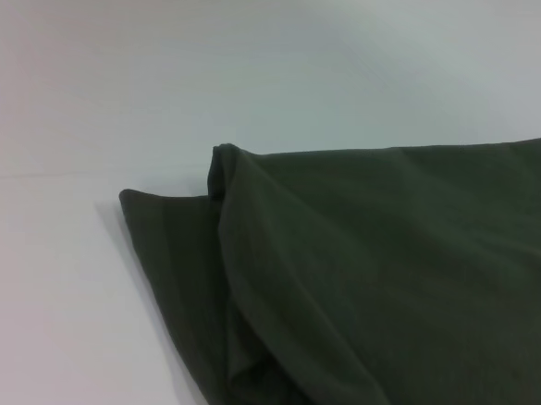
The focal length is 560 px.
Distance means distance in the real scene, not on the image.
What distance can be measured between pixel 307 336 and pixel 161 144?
0.605 ft

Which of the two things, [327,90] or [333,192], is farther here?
[327,90]

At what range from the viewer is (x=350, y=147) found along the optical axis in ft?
1.362

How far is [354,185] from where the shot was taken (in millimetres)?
363

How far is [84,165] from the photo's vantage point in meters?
0.346

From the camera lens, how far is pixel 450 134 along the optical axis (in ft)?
1.507

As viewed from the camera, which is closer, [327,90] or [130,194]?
[130,194]

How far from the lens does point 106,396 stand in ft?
0.716

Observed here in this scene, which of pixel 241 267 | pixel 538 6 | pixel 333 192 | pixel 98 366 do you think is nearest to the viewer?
pixel 98 366

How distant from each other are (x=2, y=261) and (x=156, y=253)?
0.233ft

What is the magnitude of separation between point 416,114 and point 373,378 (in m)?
0.296

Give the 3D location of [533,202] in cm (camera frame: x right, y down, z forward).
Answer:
(17.8, 0.0, 38.5)

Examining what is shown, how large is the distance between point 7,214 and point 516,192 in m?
0.321

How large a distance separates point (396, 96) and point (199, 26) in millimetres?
215

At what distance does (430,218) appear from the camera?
0.343 meters

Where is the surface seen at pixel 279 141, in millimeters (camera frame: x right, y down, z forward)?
(7, -45, 407)

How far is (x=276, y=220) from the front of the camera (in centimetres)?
31.5

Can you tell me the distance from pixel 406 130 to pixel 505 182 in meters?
0.089

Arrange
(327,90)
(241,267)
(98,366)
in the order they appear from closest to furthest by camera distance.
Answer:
(98,366) → (241,267) → (327,90)

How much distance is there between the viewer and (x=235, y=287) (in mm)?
274

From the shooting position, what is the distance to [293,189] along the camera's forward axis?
0.352 m

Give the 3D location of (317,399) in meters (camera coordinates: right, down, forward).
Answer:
(0.019, 0.080, 0.229)

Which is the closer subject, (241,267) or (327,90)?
(241,267)
